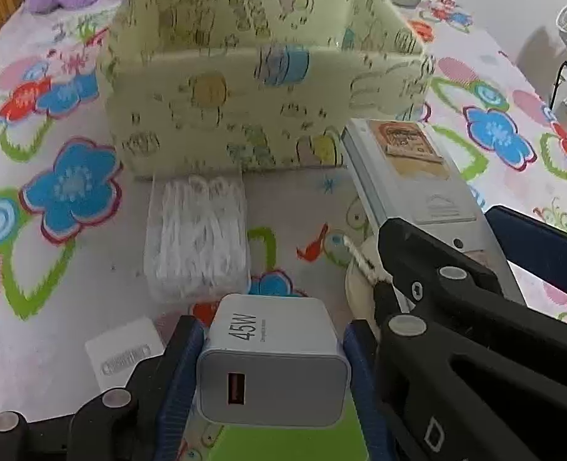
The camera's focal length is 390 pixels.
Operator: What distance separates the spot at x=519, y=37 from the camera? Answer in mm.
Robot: ~654 millimeters
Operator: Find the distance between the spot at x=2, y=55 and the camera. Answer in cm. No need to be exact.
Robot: ~35 centimeters
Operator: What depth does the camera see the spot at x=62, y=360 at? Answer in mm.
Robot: ~186 millimeters
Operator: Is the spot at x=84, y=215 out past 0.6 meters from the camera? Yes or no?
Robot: no
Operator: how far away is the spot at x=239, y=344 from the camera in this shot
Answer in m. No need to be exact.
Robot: ~0.10 meters
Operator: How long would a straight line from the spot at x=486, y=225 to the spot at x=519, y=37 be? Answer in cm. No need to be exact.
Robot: ~80 centimeters
